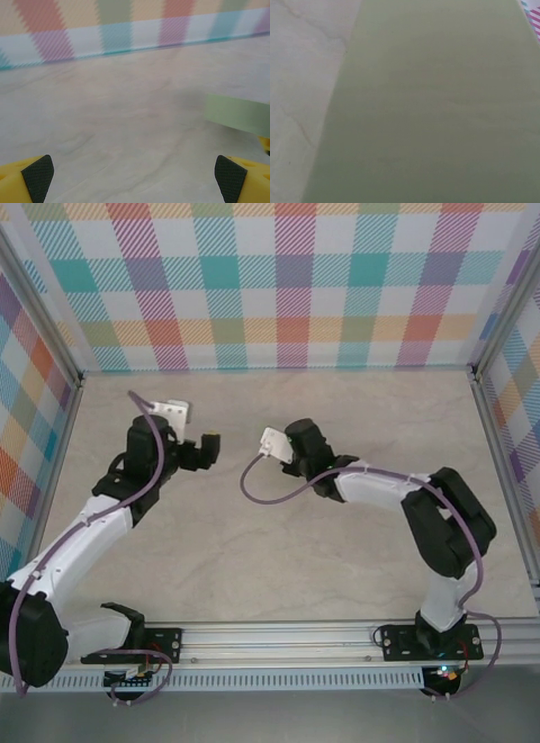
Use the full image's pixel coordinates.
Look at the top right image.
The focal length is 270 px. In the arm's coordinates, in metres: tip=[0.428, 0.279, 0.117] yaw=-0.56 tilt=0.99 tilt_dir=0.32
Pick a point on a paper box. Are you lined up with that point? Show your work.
Paper box: at (450, 104)
Where the gripper would land if lowered straight down: (329, 180)
Offset right in the picture: about -0.024 m (measured in the arm's xy plane; from this camera angle, the point appears right of the landing spot)
Offset up in the picture: about 0.024 m
Picture right, in the arm's axes = (cos(yaw), sin(yaw)) = (cos(-0.56), sin(-0.56)) = (0.847, -0.531)
Picture up, in the arm's axes = (-sin(yaw), cos(yaw)) = (0.531, 0.847)
Move = offset right * picture right + offset up * picture up = -0.024 * (0.847, -0.531) + 0.024 * (0.531, 0.847) = (-0.008, 0.033) m
Target = tip + move = (0.428, 0.279) + (-0.008, 0.033) = (0.420, 0.312) m
Length of the move = sqrt((-0.008)^2 + 0.033^2) = 0.034 m
Lined up (within 0.02 m)? 0.034 >= 0.02, so no
